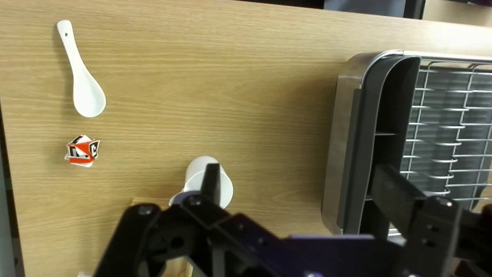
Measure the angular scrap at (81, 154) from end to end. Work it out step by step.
Real size ≈ 4.7 cm
Opposite edges: (80, 166), (84, 135)
Size in the image = √((84 − 80)² + (166 − 135)²) = 31 px
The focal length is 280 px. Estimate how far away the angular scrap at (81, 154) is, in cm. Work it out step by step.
Distance from the camera = focal length × real size ÷ size in the image = 280 × 4.7 ÷ 31 = 42.5 cm
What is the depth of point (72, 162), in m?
0.42
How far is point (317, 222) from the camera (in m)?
0.56
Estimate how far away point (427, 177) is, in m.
0.57
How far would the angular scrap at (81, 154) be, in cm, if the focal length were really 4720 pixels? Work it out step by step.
Distance from the camera = focal length × real size ÷ size in the image = 4720 × 4.7 ÷ 31 = 715.6 cm
